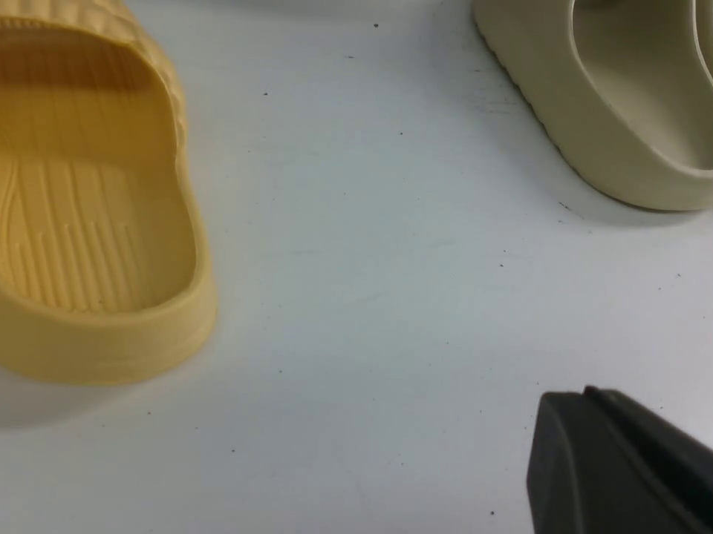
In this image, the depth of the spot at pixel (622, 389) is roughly 27.0 centimetres.
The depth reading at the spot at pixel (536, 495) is 11.5 centimetres.
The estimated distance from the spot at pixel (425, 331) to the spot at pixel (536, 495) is 15.3 centimetres.
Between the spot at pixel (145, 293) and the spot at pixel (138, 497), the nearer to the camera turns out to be the spot at pixel (138, 497).
